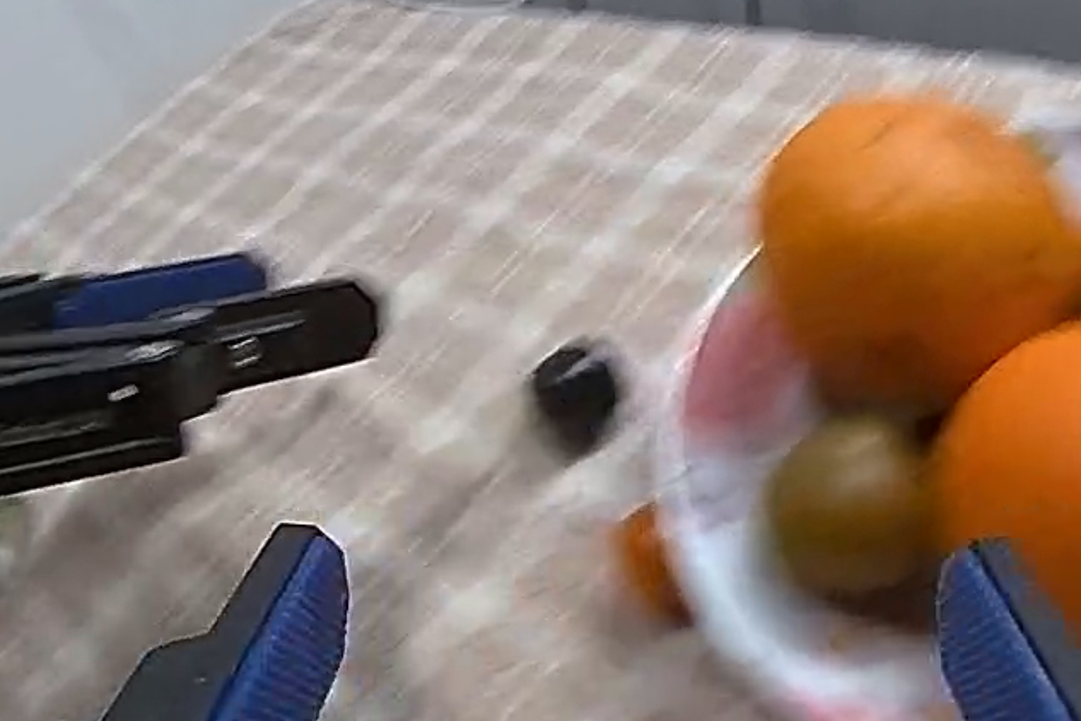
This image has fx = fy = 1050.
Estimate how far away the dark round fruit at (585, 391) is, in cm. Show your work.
True span ~ 2.8 cm
Edges: (535, 429), (624, 363)
Apparent span = sqrt((624 - 535)**2 + (429 - 363)**2) = 111 px
Distance = focal length * true span / apparent span = 1050 * 2.8 / 111 = 26.5 cm
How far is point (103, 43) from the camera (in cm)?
47.7
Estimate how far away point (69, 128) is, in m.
0.470
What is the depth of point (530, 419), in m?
0.278
